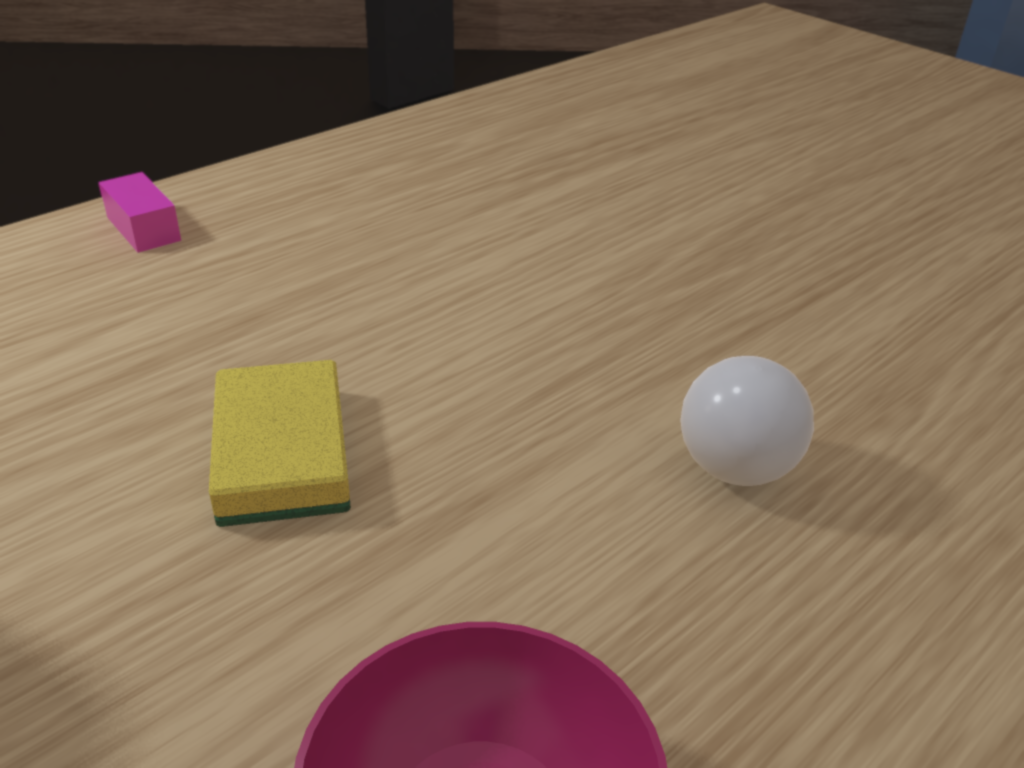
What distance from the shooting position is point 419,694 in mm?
379

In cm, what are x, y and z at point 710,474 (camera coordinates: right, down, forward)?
(10.2, 4.7, 50.1)

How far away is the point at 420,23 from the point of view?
2.50 meters

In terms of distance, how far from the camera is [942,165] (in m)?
0.84

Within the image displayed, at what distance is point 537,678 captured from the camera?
382 mm

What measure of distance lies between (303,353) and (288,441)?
0.11 meters

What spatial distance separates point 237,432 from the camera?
49.3 cm

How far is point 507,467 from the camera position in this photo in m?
0.52

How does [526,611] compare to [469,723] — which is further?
[526,611]

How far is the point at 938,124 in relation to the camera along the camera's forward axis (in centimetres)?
91.9

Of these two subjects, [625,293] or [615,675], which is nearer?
[615,675]

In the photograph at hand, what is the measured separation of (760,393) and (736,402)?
0.01 metres

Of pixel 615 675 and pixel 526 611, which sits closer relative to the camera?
pixel 615 675

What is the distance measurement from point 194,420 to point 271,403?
0.06 m

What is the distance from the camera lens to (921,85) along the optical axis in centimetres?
100.2

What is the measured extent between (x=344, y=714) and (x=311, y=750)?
0.02 metres

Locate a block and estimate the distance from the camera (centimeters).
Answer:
(140, 212), 66.7 centimeters

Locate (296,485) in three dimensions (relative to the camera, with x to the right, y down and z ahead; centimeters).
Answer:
(-10.3, 4.9, 46.6)
